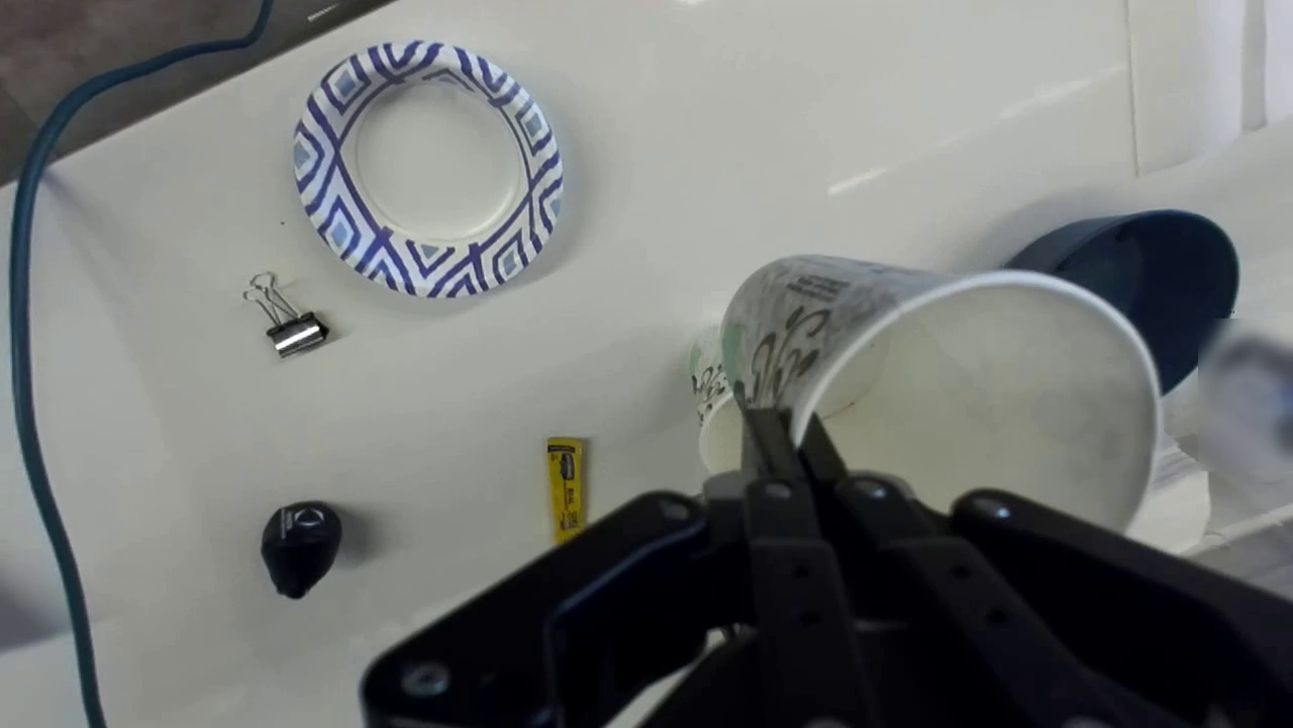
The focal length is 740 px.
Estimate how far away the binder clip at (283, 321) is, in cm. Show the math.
True size ≈ 5.5 cm
Opposite edges: (249, 286), (310, 348)
Size in the image = √((310 - 249)² + (348 - 286)²) = 87 px
Distance from the camera = focal length · true size / size in the image = 740 · 5.5 / 87 = 46.8 cm
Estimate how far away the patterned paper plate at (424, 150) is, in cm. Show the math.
True size ≈ 14.9 cm
Opposite edges: (379, 281), (477, 57)
Size in the image = √((477 - 379)² + (281 - 57)²) = 244 px
Distance from the camera = focal length · true size / size in the image = 740 · 14.9 / 244 = 45.2 cm
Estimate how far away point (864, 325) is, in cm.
16.7
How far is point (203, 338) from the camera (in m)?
0.502
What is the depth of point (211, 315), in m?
0.496
